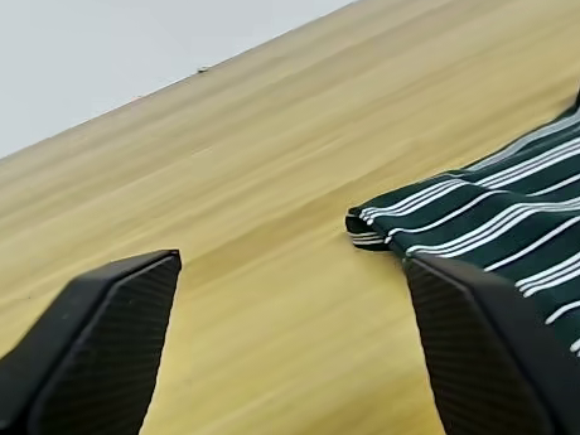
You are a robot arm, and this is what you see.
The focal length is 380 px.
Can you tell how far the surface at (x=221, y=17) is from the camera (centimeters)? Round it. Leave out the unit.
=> 63
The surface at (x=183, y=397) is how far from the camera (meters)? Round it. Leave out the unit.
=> 0.19
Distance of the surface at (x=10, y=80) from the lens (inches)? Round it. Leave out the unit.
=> 22
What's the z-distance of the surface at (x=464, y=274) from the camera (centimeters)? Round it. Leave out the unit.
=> 8
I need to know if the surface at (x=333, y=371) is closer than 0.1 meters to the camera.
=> nope
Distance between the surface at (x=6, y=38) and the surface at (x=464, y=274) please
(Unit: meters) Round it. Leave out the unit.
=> 0.69
